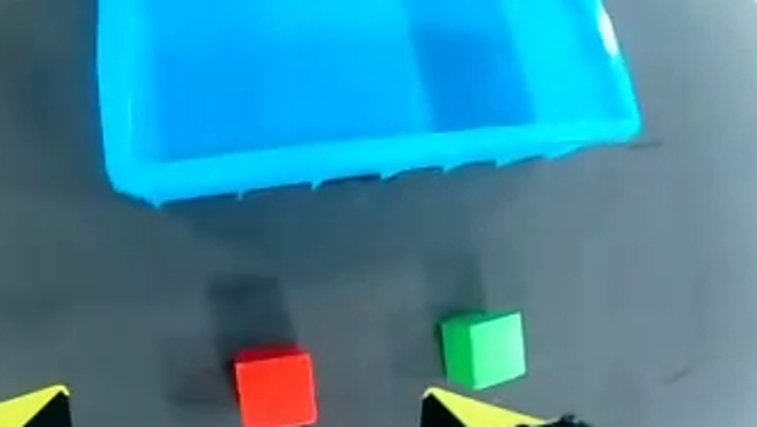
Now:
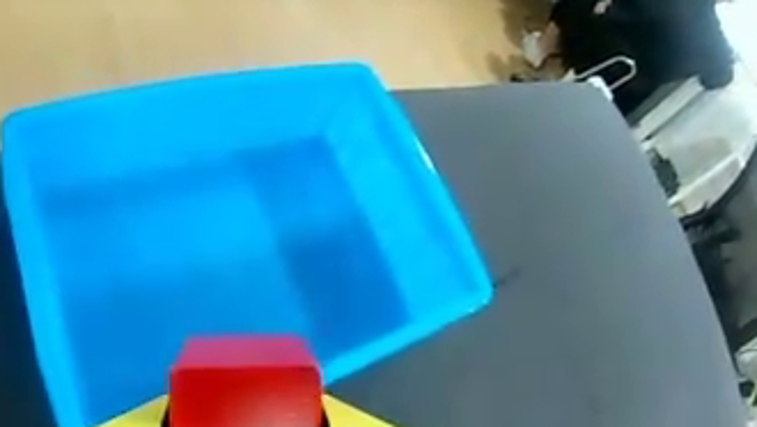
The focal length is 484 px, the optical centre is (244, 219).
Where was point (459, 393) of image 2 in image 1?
[577, 254]
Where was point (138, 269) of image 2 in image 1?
[243, 24]
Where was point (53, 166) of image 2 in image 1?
out of view
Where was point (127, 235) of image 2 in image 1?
out of view
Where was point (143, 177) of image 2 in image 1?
out of view
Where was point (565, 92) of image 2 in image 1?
out of view
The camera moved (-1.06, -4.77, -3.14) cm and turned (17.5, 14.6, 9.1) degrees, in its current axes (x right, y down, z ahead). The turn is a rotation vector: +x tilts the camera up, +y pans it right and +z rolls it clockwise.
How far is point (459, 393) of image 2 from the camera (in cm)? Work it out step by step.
Same point in image 1: (577, 254)
Lens distortion: too large to triangulate
Depth by eye ≈ 28.5 cm
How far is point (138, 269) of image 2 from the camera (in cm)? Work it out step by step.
Same point in image 1: (243, 24)
Lens distortion: too large to triangulate
Depth by eye ≈ 26.9 cm
